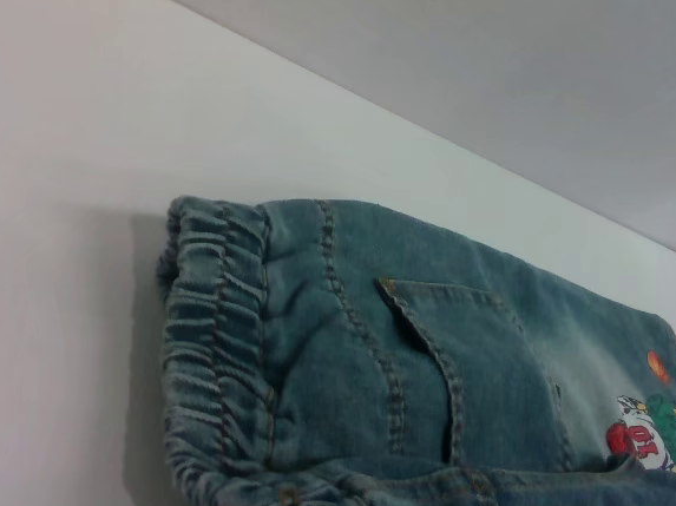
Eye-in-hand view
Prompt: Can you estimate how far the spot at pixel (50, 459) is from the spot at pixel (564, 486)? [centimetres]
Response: About 20.3 centimetres

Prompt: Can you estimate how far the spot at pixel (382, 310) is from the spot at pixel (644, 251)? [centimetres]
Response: About 45.4 centimetres

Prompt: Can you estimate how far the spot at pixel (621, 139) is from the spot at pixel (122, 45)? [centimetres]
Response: About 38.2 centimetres

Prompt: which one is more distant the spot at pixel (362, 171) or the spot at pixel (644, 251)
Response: The spot at pixel (644, 251)

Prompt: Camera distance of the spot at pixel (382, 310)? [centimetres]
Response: About 31.8 centimetres

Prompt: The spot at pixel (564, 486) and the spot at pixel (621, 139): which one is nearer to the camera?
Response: The spot at pixel (564, 486)

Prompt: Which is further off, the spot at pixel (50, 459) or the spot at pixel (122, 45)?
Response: The spot at pixel (122, 45)

